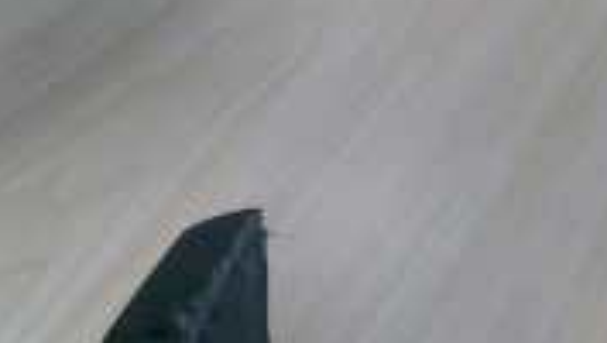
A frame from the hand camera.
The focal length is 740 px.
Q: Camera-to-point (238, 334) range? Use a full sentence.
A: The camera is separated from point (238, 334) by 0.089 meters.
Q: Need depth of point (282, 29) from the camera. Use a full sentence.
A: Seen from the camera, point (282, 29) lies at a depth of 0.285 meters.
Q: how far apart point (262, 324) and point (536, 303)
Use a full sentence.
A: Taking depth into account, point (262, 324) and point (536, 303) are 0.106 meters apart.
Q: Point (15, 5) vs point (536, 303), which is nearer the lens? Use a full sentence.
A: Point (15, 5) and point (536, 303) differ in depth, and the closer of them is point (536, 303).
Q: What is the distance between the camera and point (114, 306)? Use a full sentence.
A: Point (114, 306) appears at a camera distance of 0.197 meters.
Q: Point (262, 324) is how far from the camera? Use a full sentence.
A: Judging by eye, point (262, 324) is 0.107 meters from the camera.
